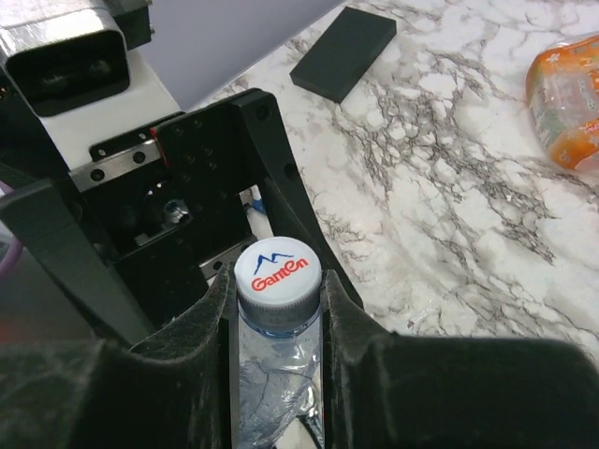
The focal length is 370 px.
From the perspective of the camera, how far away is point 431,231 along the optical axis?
46.0 cm

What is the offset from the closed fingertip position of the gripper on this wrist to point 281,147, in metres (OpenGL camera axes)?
(-0.005, 0.060, -0.037)

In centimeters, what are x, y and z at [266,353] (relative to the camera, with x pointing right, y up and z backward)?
(-1.4, -4.9, -14.1)

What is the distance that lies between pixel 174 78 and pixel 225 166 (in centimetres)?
55.8

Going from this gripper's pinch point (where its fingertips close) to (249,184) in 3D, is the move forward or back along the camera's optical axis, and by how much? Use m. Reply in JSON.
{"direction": "forward", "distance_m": 0.056}

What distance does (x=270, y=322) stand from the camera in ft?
0.415

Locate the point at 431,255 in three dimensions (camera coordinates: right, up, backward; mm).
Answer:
(158, -35, -448)

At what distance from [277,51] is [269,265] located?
0.625 meters

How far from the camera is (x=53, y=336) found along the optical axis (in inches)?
22.30

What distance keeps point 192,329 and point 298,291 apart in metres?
0.044

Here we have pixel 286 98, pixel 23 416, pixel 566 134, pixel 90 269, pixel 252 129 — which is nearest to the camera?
pixel 23 416

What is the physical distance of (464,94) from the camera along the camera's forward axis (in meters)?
0.518

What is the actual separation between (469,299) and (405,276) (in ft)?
0.247

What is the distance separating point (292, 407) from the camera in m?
0.161

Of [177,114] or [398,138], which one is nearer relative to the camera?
[177,114]

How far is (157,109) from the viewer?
0.571 feet

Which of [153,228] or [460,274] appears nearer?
[153,228]

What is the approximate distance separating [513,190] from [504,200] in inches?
0.71

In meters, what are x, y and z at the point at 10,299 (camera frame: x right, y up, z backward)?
(-0.502, -0.125, -0.623)

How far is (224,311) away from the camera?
0.321ft

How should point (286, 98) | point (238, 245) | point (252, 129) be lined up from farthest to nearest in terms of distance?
point (286, 98)
point (238, 245)
point (252, 129)

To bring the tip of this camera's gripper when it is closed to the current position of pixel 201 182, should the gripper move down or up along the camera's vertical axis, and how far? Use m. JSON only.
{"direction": "up", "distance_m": 0.042}

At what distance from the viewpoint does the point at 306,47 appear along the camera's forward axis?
64.3cm

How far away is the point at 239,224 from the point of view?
0.213 m

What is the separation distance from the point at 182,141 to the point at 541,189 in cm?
43.7

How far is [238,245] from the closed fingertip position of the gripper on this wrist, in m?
0.078
